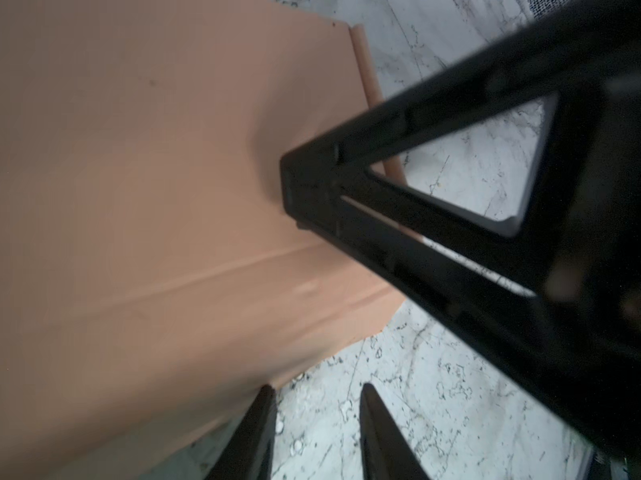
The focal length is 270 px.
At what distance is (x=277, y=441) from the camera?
0.11 m

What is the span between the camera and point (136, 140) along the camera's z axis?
0.200ft

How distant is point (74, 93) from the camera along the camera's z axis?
56 millimetres

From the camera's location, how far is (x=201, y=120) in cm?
7.0

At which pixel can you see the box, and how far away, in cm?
[129,208], 5.8 cm

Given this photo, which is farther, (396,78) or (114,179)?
(396,78)

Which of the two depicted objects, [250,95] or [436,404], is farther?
[436,404]

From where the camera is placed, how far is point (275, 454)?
4.11 inches

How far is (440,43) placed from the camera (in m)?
0.23

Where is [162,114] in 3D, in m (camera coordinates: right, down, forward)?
(-0.038, -0.029, 0.065)

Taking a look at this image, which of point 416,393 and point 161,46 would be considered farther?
point 416,393

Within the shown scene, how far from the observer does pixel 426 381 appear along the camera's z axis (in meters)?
0.16

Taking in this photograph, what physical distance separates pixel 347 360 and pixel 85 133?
4.86 inches

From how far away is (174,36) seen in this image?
2.80 inches

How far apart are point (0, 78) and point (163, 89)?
0.094 ft

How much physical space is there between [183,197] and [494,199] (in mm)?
255

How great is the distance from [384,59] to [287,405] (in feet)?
0.66

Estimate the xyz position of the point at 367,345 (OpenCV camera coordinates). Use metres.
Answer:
(0.024, 0.051, 0.138)
